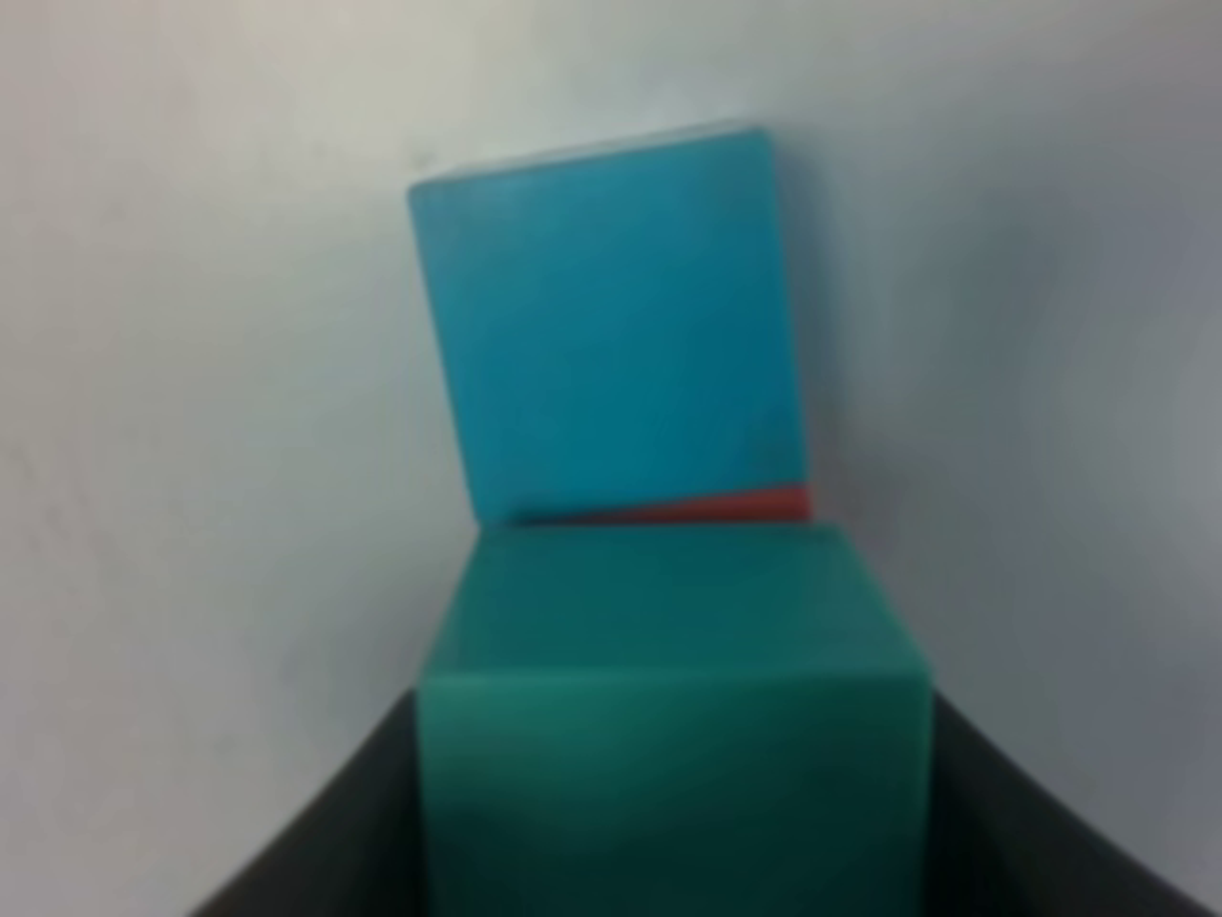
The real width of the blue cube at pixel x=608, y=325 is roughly 4 cm.
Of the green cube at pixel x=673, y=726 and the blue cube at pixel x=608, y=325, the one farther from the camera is the blue cube.
